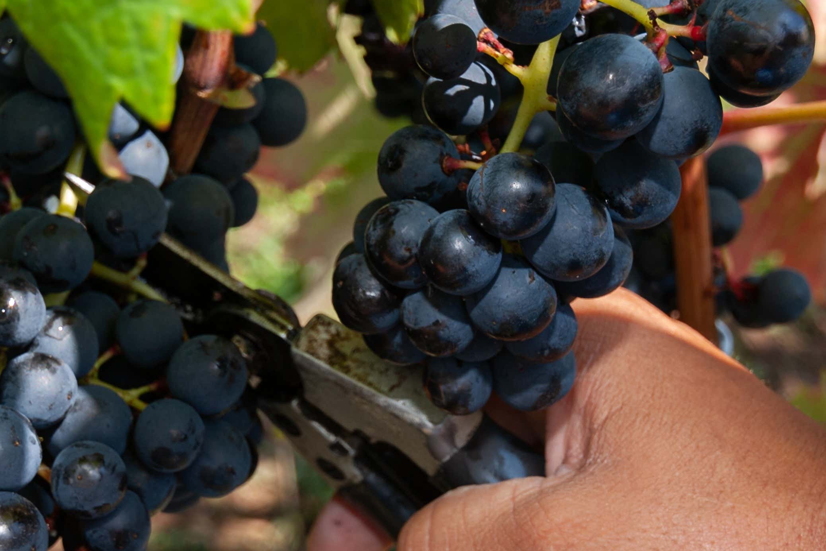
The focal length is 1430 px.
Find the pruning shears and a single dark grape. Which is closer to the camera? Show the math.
Pruning shears: pixel (342, 398), depth ≈ 25.8 cm
Single dark grape: pixel (609, 86), depth ≈ 19.0 cm
Compare the depths: 19.0 < 25.8
Answer: single dark grape
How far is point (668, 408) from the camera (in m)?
0.256
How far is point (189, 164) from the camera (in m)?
0.271
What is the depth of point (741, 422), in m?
0.256
